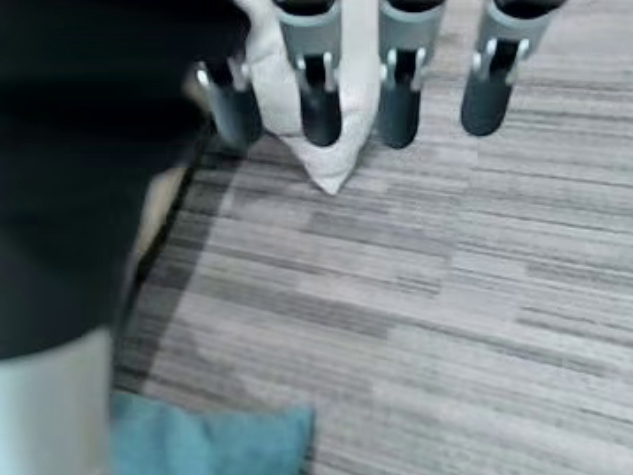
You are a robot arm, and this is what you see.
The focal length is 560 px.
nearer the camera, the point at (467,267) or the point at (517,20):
point at (517,20)
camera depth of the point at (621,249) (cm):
60.1
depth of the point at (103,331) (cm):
6.9
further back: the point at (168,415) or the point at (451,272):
point at (451,272)
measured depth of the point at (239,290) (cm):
74.4
